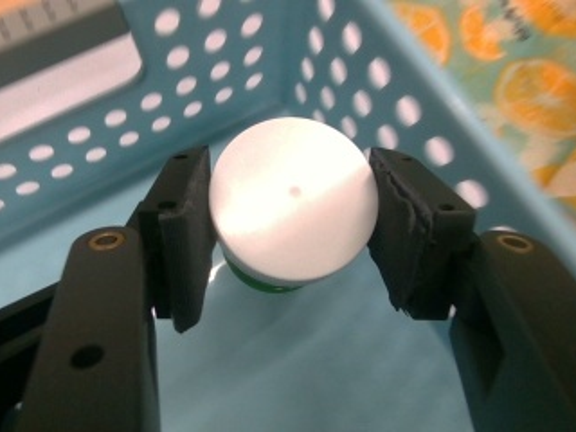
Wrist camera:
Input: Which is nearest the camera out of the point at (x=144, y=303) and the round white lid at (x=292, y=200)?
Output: The point at (x=144, y=303) is the nearer one.
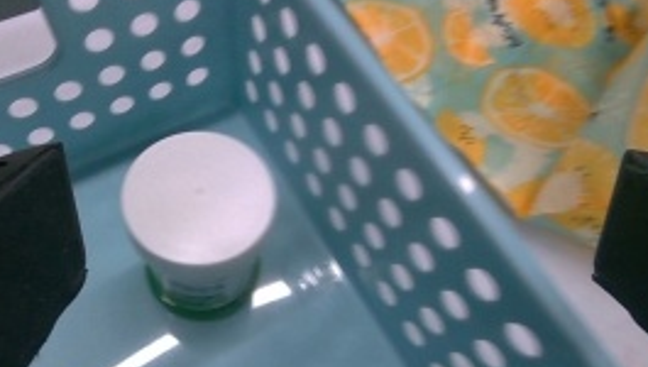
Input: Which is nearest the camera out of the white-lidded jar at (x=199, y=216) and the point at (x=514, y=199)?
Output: The white-lidded jar at (x=199, y=216) is the nearer one.
